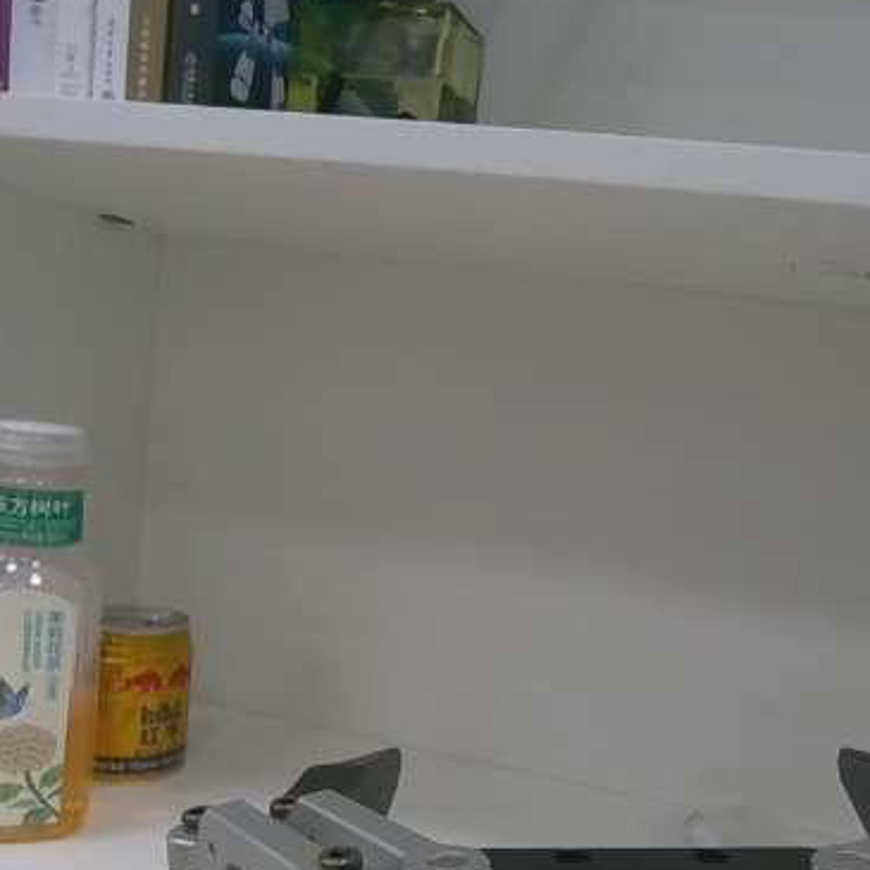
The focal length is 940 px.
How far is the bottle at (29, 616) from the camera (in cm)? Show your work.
Physical span ≈ 20.1 cm
Edges: (18, 839), (40, 422)
Span in the image = sqrt((40 - 18)^2 + (839 - 422)^2) = 418 px
Depth = focal length * physical span / span in the image = 940 * 20.1 / 418 = 45.2 cm
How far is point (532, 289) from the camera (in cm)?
59.3
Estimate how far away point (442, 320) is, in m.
0.609
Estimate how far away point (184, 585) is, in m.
0.674
